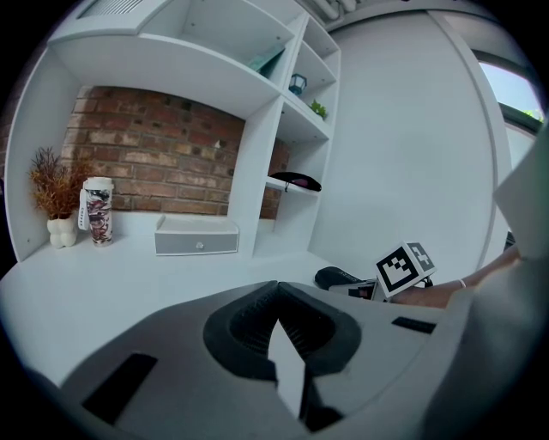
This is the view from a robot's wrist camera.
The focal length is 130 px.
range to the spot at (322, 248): 66.4 cm
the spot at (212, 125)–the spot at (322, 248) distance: 79.4 cm
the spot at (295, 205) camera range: 59.0 cm
